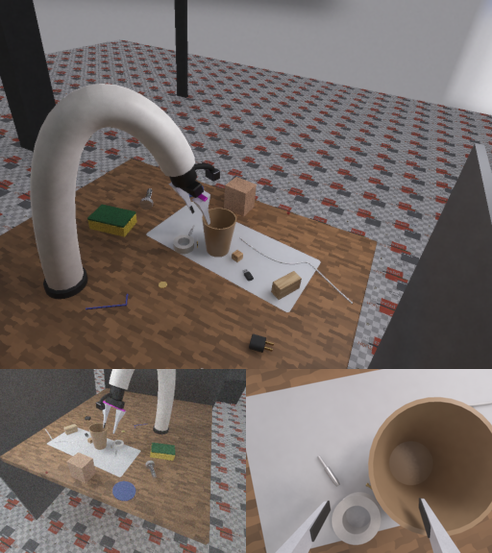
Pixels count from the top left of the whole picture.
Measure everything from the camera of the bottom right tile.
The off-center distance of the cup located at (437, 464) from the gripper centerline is 6.8 centimeters to the right.
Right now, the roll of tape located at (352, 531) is 10.1 centimeters from the gripper tips.
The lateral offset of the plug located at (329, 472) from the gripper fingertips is 6.1 centimeters to the left.
